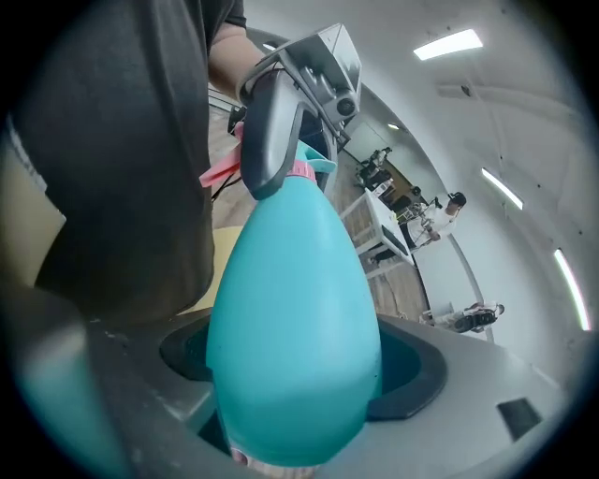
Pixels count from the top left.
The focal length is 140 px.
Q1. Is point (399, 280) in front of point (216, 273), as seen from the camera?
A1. No

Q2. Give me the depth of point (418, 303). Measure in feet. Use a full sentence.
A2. Relative to the camera, point (418, 303) sits at a depth of 8.6 ft.

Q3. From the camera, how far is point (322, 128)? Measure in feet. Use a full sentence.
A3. Along the camera's viewing axis, point (322, 128) is 0.4 ft out.

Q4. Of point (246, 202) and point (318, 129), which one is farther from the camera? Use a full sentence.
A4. Out of point (318, 129) and point (246, 202), the one further from the camera is point (246, 202).

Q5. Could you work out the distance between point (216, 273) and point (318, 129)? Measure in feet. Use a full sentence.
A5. In the real scene, point (216, 273) and point (318, 129) are separated by 1.4 ft, point to point.

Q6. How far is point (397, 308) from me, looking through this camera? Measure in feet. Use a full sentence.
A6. Point (397, 308) appears at a camera distance of 6.8 ft.

